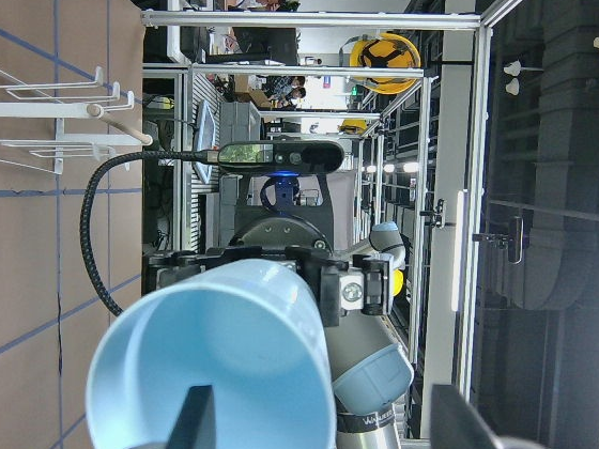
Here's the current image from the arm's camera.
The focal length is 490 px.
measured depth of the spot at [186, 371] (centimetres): 19.1
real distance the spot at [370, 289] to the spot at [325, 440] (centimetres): 9.1
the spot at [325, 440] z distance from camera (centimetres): 15.0
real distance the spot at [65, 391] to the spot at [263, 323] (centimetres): 92.6
